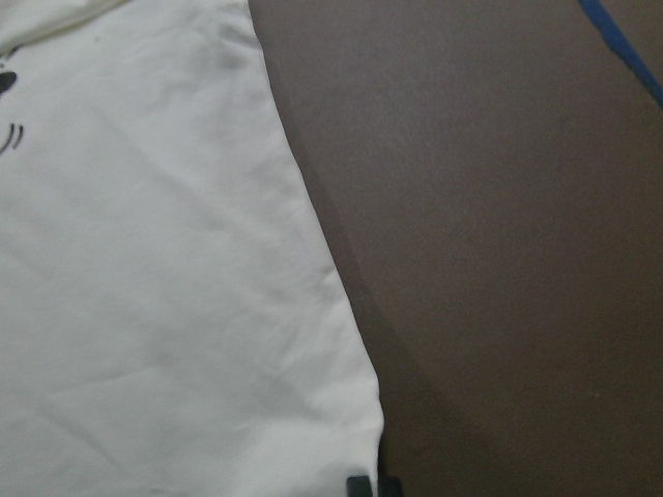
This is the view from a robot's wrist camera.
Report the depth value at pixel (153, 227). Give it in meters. About 0.245 meters from the camera.
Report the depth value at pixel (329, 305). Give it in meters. About 0.214 meters from the camera.
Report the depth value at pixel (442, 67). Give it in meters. About 0.254 meters from the camera.
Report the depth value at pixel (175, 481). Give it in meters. About 0.201 meters from the camera.
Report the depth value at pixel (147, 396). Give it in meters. About 0.215 meters from the camera.
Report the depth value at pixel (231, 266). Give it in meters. About 0.231 meters from the camera.
